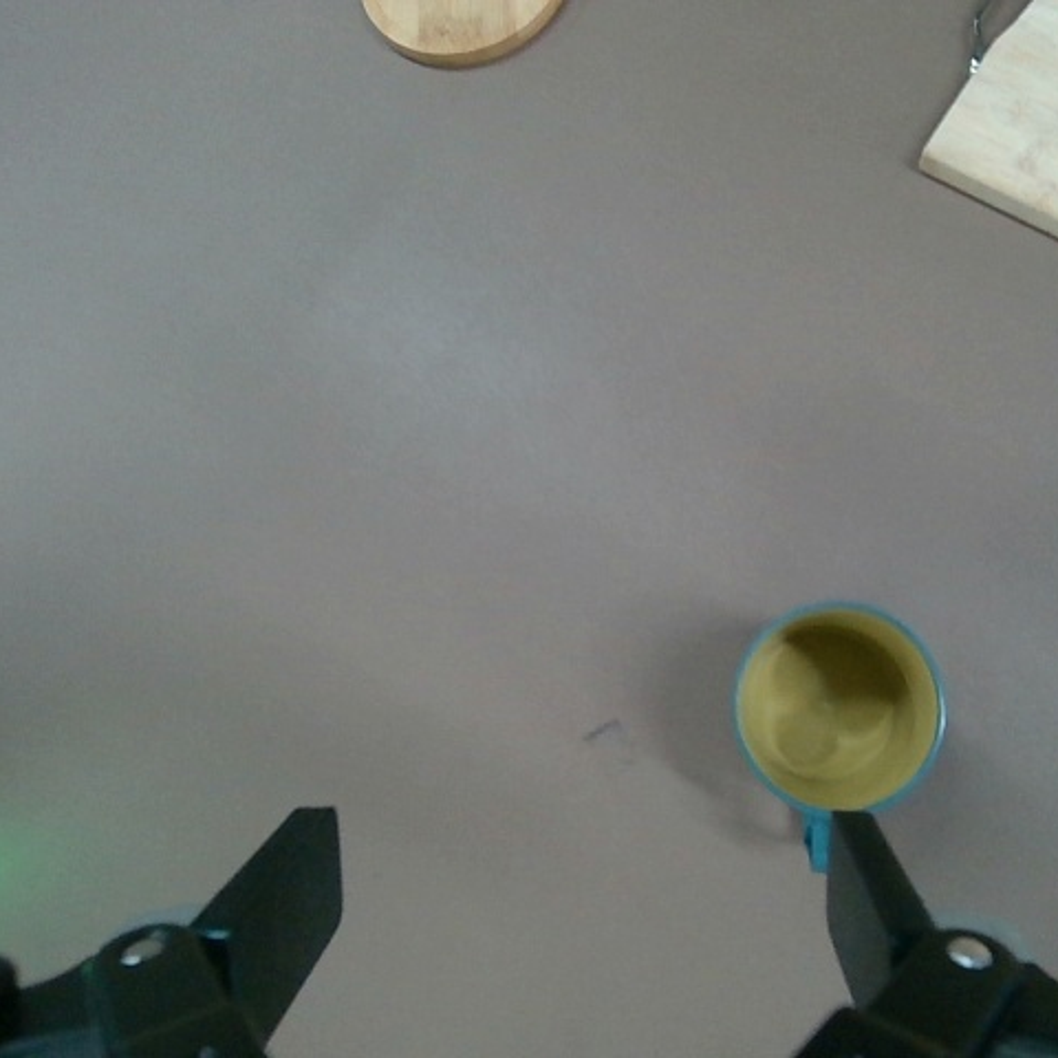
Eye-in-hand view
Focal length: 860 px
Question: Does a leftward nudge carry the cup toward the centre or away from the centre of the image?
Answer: toward the centre

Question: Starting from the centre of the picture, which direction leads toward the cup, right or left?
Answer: right

